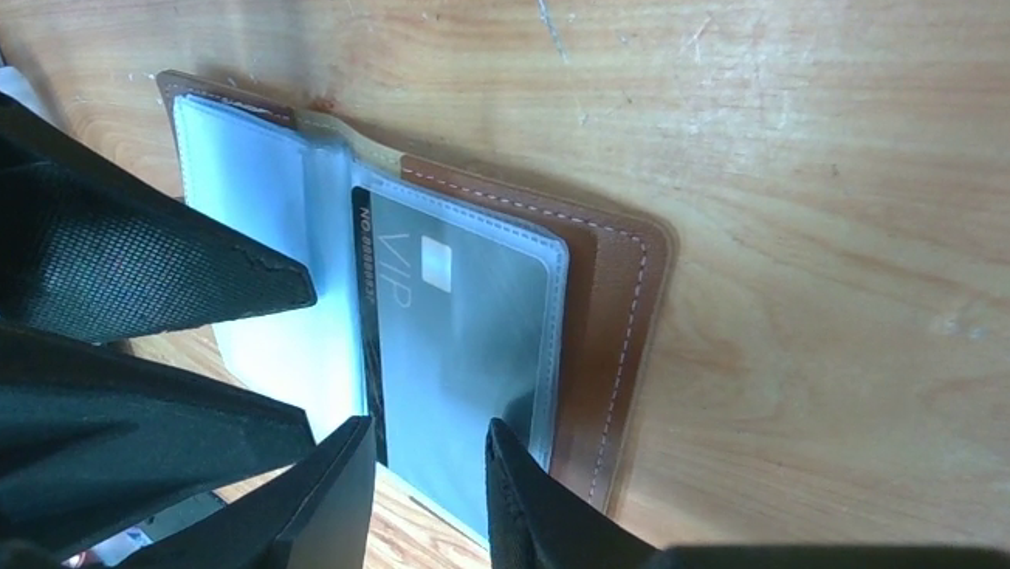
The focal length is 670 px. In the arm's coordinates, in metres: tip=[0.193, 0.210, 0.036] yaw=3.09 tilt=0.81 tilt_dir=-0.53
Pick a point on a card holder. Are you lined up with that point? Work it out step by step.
Card holder: pixel (299, 155)
Going straight down, the gripper lands at: (476, 400)
Offset right in the image ≈ -0.051 m
Offset up in the image ≈ 0.050 m
Image right, in the arm's axes = (cos(yaw), sin(yaw)) = (cos(3.09), sin(3.09)) = (-0.999, 0.052)
Image up, in the arm's axes = (-sin(yaw), cos(yaw)) = (-0.052, -0.999)
Move = offset right · image right + offset up · image up = -0.051 · (-0.999, 0.052) + 0.050 · (-0.052, -0.999) = (0.048, -0.053) m
Target = tip + move = (0.193, 0.210) + (0.048, -0.053) = (0.241, 0.157) m
Distance to move = √(0.048² + (-0.053)²) = 0.072 m
Lined up (within 0.02 m)? 0.072 ≥ 0.02, so no
